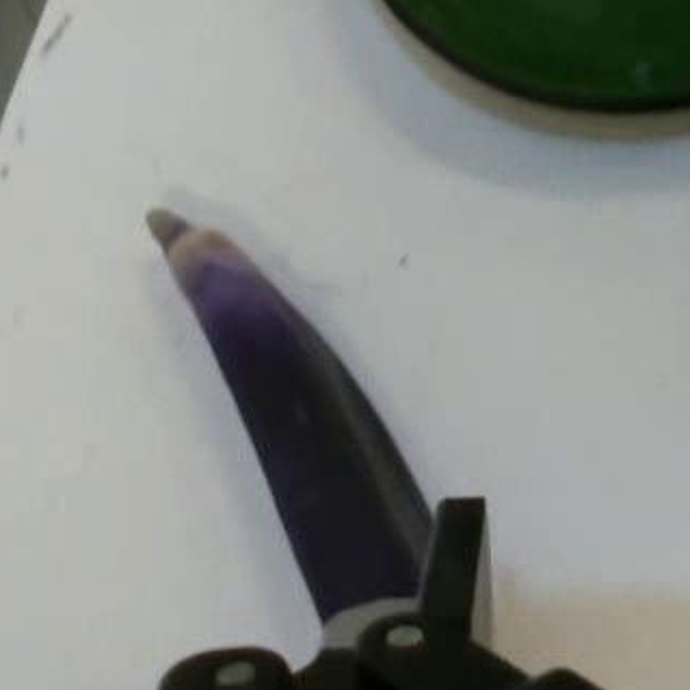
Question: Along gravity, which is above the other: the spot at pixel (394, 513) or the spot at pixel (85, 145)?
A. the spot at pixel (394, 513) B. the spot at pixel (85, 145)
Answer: A

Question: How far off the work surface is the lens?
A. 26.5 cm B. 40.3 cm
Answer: B

